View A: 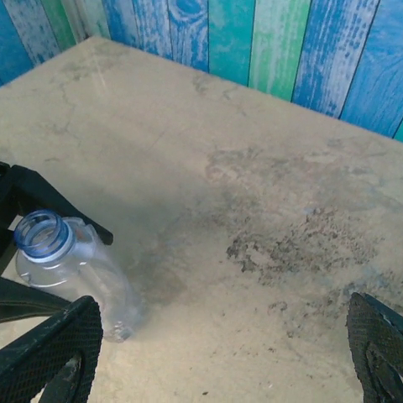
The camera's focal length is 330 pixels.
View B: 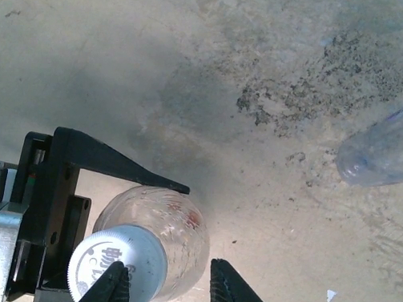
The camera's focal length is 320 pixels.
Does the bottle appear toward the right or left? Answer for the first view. Left
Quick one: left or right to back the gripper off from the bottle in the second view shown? Left
